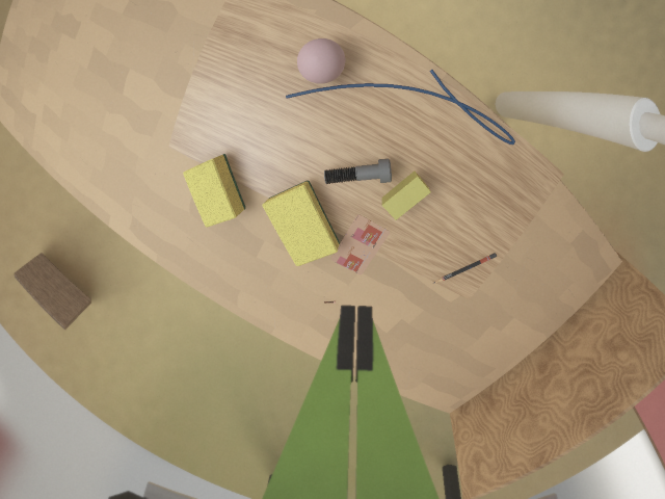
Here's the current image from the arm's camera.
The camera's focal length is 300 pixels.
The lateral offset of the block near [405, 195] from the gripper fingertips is 5.4 cm to the right.
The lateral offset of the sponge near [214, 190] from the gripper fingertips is 20.2 cm to the left.
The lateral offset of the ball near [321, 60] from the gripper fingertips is 4.4 cm to the left.
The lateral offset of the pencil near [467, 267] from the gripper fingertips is 15.9 cm to the right.
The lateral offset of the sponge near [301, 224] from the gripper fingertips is 8.3 cm to the left.
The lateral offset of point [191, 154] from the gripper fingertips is 25.7 cm to the left.
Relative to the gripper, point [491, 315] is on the right.
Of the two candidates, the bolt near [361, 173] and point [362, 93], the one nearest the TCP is the bolt near [361, 173].
